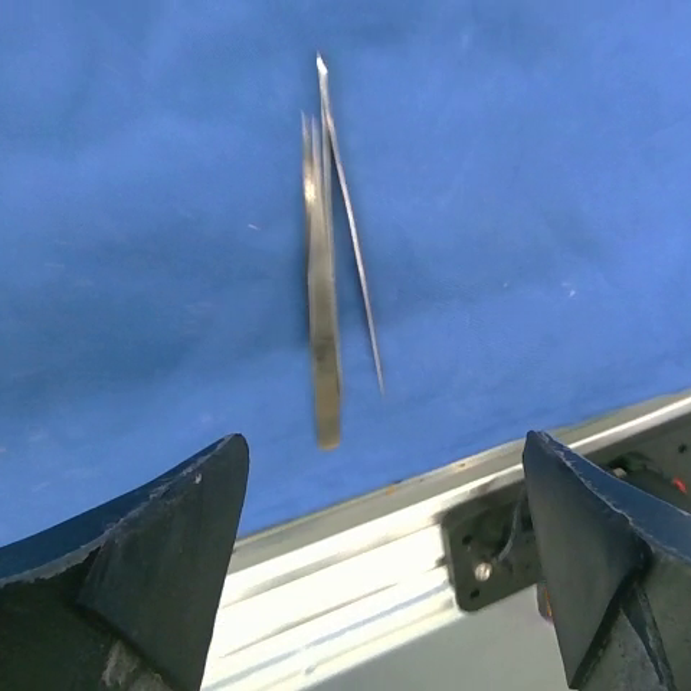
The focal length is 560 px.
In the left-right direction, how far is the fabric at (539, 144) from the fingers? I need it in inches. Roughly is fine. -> Estimate: 2 inches right.
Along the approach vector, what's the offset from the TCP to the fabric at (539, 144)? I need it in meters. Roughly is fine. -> 0.14 meters ahead.
